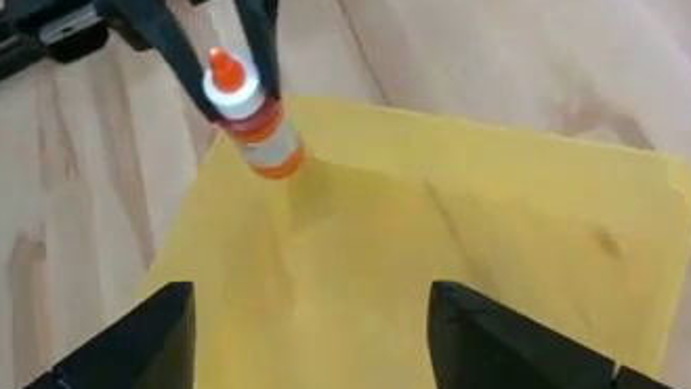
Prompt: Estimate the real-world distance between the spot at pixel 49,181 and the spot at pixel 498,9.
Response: 363mm.

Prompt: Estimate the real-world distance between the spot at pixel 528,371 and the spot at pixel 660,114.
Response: 364mm.

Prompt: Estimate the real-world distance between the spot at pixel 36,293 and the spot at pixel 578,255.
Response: 366mm.

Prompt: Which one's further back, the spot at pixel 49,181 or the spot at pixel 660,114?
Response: The spot at pixel 49,181.

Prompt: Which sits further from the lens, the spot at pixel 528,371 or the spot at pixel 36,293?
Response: The spot at pixel 36,293.

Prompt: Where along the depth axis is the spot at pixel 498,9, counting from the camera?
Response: 474mm.

